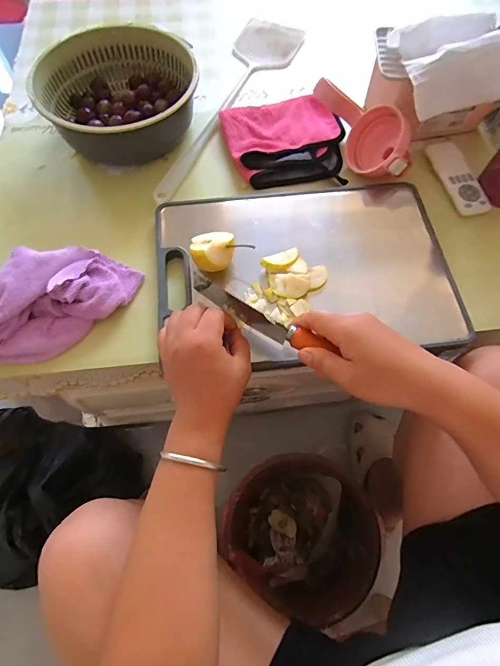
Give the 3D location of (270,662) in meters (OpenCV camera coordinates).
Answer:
(0.021, 0.327, 0.373)

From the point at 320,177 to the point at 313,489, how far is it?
1.723ft

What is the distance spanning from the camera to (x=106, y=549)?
14.17 inches

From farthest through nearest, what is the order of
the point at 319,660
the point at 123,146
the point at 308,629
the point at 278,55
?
the point at 278,55 > the point at 123,146 > the point at 308,629 > the point at 319,660

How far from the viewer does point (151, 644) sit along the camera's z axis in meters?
0.286

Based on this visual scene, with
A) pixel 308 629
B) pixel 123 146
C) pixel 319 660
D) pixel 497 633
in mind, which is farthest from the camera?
pixel 123 146

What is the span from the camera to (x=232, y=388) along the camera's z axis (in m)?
0.355

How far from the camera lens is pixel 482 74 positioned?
1.480 ft

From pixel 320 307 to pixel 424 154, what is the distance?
0.305 meters

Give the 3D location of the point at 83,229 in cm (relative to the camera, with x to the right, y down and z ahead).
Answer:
(-21.9, -13.6, 49.7)

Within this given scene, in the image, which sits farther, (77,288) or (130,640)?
(77,288)

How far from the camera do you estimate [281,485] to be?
0.685 meters

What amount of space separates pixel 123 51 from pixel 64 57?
3.40 inches

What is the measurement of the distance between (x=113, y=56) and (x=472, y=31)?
495mm

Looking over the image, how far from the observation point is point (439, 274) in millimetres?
457

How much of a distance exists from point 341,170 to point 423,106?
4.88 inches

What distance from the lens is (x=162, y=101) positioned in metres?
0.564

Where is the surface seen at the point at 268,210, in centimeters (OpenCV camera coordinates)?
(2.4, -15.8, 48.7)

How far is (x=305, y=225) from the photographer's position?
0.486 meters

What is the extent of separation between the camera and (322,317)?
332 mm

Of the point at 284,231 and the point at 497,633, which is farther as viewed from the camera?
the point at 284,231

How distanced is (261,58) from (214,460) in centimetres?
66.4
